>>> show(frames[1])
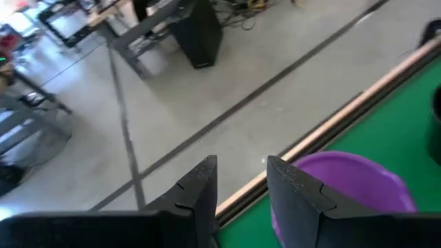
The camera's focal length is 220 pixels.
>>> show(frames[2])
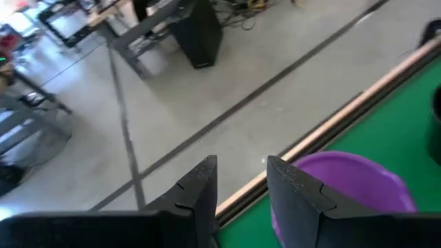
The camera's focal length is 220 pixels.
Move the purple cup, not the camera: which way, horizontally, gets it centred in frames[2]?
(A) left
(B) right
A

